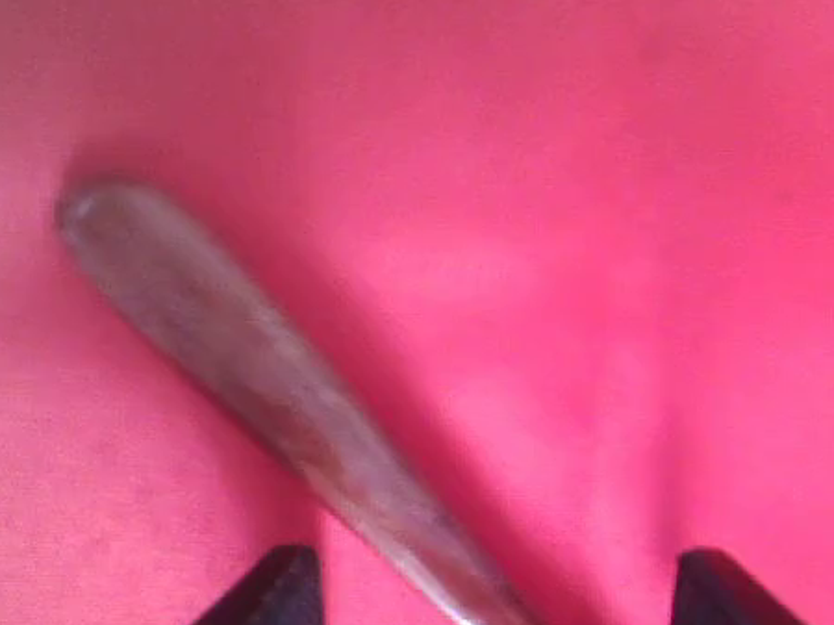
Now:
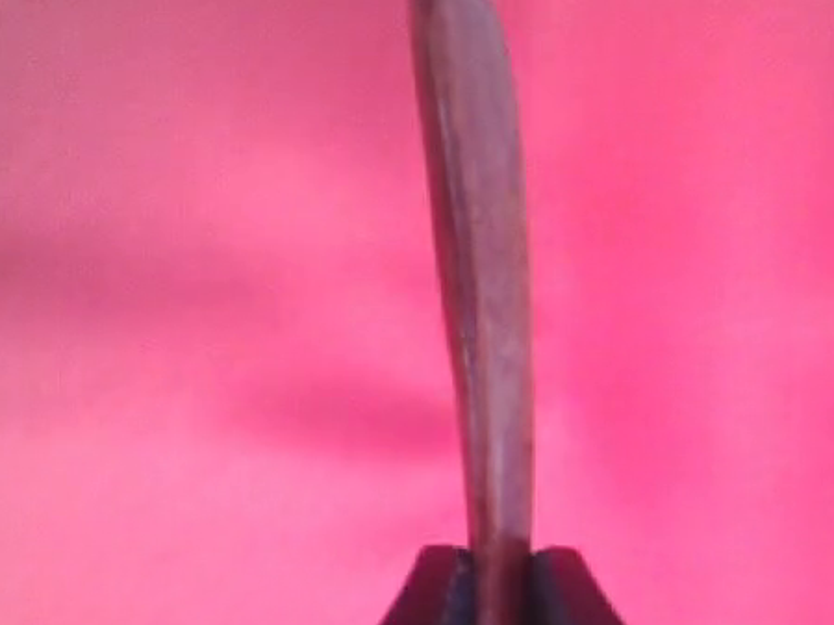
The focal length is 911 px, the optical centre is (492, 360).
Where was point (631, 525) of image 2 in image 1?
out of view
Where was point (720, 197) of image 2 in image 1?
out of view
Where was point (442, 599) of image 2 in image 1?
on the gripper
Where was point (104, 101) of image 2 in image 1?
out of view
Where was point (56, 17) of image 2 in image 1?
out of view
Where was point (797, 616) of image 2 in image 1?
out of view
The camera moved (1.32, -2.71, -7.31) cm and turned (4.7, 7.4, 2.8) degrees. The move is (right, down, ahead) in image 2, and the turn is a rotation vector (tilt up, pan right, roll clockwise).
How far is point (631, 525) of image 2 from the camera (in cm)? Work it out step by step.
Match in image 1: out of view, so can't triangulate
Depth by eye ~ 22.3 cm
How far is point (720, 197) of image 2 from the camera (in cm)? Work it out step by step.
Match in image 1: out of view, so can't triangulate
Depth by eye ~ 23.2 cm
